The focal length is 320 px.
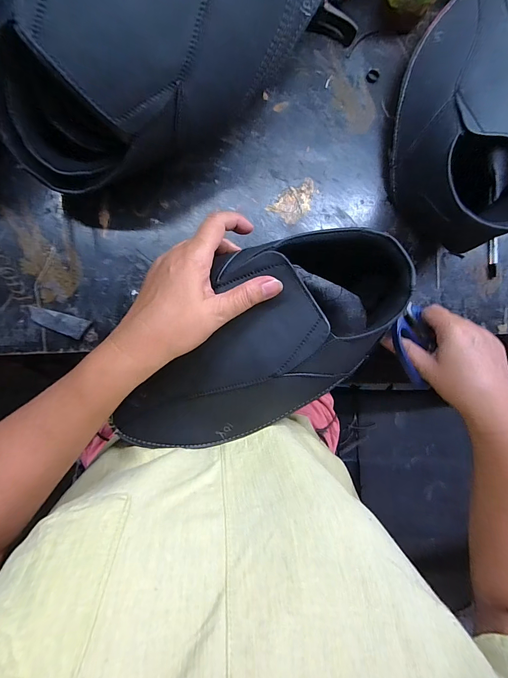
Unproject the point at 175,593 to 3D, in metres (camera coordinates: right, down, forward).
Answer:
(-0.042, 0.138, 0.179)

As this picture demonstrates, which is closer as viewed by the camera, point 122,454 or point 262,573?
point 262,573

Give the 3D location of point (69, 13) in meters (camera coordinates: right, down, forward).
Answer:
(-0.122, -0.216, 0.215)

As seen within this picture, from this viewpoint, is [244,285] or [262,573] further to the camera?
[244,285]

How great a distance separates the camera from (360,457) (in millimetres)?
603

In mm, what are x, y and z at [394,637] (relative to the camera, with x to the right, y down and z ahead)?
(79, 166, 179)

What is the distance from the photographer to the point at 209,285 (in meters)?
0.267

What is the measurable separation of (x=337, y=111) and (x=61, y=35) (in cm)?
28.6

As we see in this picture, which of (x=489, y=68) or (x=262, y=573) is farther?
(x=489, y=68)

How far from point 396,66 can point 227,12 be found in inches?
10.73

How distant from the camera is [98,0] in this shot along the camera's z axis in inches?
8.32

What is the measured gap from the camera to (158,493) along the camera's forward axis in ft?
0.780

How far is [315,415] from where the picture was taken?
1.600 ft

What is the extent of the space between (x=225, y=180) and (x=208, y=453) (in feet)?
0.954

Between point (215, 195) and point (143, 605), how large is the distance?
13.91 inches

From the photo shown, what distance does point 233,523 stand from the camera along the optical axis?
22.3 centimetres

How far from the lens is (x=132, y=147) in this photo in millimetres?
275

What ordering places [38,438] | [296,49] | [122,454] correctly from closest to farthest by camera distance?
1. [38,438]
2. [122,454]
3. [296,49]

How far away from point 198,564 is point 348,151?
0.427 metres

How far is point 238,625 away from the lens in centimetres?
16.8

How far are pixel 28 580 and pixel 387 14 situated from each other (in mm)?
622

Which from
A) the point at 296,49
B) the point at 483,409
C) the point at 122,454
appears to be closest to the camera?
the point at 483,409

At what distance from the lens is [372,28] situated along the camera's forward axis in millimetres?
382
